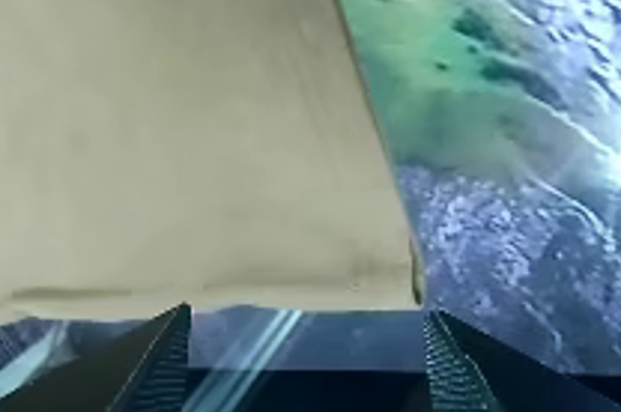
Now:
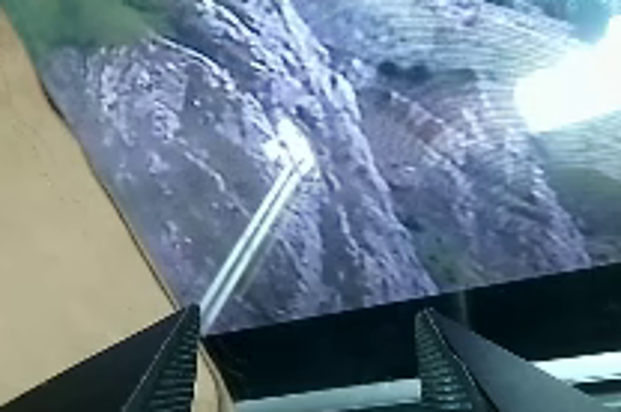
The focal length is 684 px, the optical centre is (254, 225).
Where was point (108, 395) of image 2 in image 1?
on the gripper
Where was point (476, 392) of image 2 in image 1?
on the gripper
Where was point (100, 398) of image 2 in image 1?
on the gripper
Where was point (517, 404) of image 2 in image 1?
on the gripper
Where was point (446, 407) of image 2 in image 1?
on the gripper
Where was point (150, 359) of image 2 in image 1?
on the gripper
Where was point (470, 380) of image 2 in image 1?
on the gripper
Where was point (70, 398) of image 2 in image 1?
on the gripper
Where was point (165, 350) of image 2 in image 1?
on the gripper
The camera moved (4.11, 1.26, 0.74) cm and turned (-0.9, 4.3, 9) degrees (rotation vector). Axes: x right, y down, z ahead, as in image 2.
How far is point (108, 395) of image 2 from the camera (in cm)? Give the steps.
Match in image 1: it moves with the camera, so can't triangulate
Depth by eye ≈ 11.5 cm
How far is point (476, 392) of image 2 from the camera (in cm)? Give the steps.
Match in image 1: it moves with the camera, so can't triangulate
Depth by eye ≈ 12.9 cm
